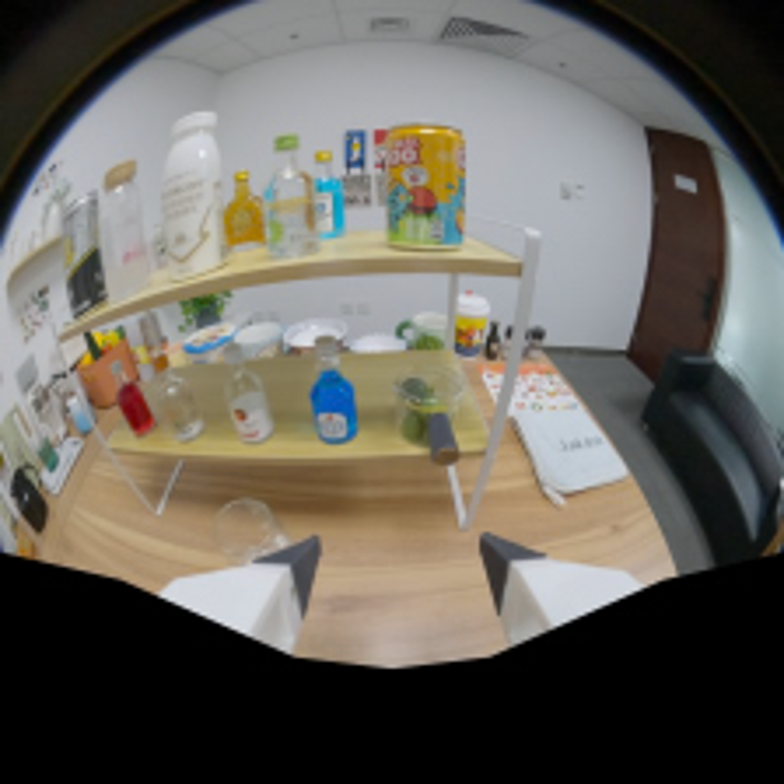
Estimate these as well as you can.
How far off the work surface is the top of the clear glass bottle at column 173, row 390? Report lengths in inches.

9.2 inches

